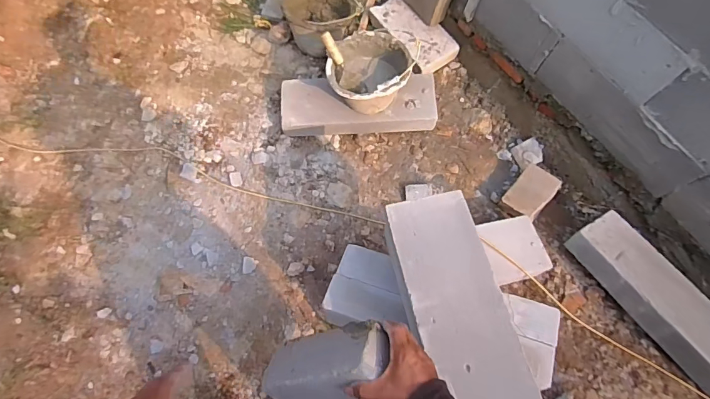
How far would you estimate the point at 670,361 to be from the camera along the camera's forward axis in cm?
125.3

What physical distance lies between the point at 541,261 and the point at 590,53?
2.225 ft

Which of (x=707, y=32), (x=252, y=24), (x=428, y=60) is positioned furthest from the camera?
(x=252, y=24)

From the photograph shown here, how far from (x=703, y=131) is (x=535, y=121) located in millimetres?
530

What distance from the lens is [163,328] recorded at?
1.322 metres

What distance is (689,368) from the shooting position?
1.223m

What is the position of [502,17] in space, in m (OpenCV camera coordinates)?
(0.531, -0.655, 1.471)

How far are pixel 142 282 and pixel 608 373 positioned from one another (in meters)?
1.522

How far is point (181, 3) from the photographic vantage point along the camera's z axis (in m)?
1.895

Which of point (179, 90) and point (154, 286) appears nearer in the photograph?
point (154, 286)

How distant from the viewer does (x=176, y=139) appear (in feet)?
5.261

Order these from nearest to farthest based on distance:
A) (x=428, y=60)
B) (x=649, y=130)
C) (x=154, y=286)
(x=649, y=130)
(x=154, y=286)
(x=428, y=60)

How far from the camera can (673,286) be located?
4.138 feet

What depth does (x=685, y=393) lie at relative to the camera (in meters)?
1.206

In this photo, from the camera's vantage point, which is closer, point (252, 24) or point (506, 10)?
point (506, 10)

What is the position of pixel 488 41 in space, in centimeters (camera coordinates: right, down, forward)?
(51.3, -61.0, 157.6)

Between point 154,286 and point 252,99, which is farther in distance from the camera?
point 252,99

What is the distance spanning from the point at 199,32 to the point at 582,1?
1.517m

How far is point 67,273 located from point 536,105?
5.840ft

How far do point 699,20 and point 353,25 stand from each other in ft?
3.934

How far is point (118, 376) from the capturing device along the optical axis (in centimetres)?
127.1

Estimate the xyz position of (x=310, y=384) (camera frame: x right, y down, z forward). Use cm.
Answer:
(-6.2, 25.5, 56.4)

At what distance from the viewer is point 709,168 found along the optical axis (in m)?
1.156
